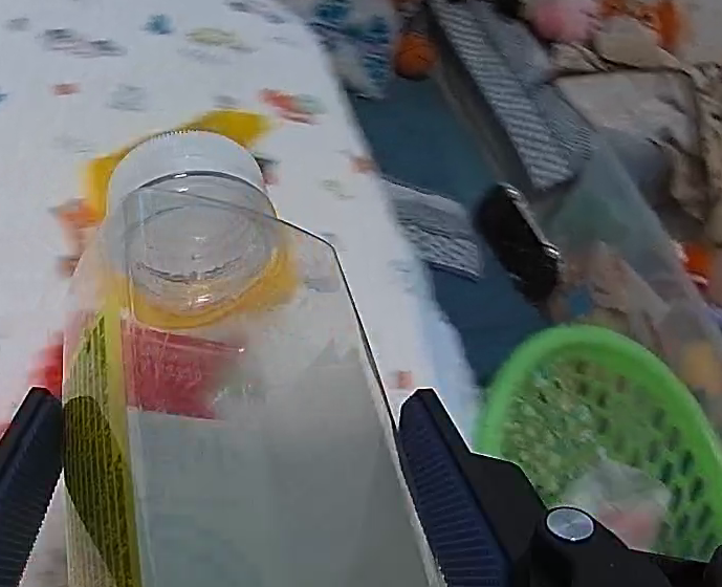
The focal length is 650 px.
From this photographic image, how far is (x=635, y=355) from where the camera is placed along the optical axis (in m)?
0.446

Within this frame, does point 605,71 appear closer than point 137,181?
No

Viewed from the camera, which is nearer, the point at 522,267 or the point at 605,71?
the point at 522,267

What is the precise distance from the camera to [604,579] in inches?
2.84

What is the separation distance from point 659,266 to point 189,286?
2.495 feet

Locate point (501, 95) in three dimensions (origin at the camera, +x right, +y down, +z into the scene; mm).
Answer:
(262, -344, 1106)

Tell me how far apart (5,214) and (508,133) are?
0.936 m

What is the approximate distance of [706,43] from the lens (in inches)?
38.41

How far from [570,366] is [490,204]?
0.571 metres

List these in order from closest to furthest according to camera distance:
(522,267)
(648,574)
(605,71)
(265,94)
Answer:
1. (648,574)
2. (265,94)
3. (522,267)
4. (605,71)

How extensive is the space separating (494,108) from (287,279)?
3.479 ft

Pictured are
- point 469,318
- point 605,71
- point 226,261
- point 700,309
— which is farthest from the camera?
point 605,71

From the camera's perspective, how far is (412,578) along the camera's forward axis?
0.342 feet

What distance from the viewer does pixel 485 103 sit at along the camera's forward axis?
115.2cm

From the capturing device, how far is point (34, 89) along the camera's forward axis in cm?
33.4

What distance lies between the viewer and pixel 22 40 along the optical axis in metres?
0.354

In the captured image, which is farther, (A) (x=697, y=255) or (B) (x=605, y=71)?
(B) (x=605, y=71)

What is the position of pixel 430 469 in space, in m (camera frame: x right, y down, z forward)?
(0.012, 0.029, 0.105)

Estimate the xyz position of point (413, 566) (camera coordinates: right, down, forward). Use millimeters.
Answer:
(11, 47, 105)

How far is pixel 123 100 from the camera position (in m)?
0.364

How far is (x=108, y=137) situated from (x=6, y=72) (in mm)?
82

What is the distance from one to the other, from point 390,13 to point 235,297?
1.155 m

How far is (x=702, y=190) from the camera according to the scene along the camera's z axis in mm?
926
